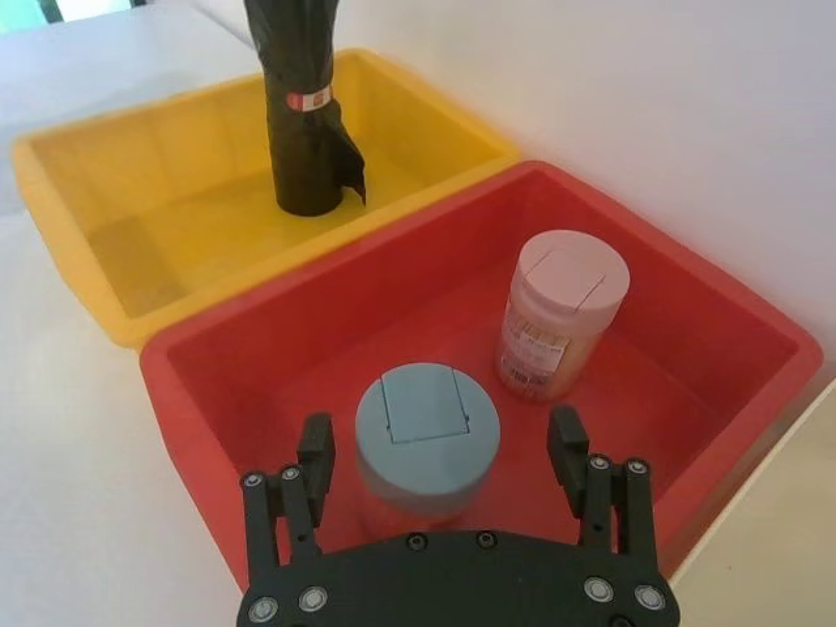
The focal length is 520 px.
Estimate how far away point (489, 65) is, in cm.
32.9
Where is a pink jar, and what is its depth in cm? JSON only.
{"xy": [570, 281], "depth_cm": 22.2}
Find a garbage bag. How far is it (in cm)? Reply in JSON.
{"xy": [315, 156], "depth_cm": 32.3}
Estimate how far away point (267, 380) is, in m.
0.257
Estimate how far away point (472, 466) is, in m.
0.164
